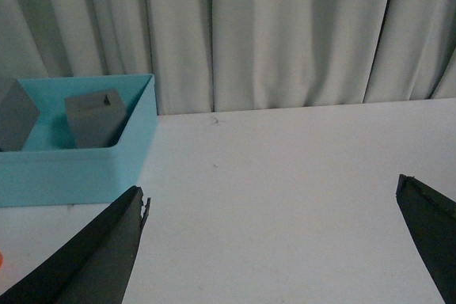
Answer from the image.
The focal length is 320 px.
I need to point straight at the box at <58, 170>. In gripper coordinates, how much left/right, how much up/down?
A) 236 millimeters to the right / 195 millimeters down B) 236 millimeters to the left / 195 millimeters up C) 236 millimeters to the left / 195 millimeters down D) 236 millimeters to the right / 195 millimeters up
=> C)
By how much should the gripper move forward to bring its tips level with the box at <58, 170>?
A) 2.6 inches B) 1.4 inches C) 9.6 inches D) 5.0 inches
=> C)
